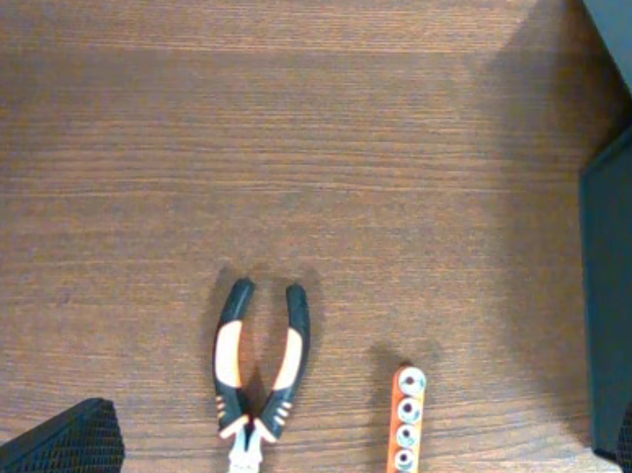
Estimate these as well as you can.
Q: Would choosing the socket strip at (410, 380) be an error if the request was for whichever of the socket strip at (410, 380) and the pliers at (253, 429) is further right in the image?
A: no
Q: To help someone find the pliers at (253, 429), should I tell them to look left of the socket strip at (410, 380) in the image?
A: yes
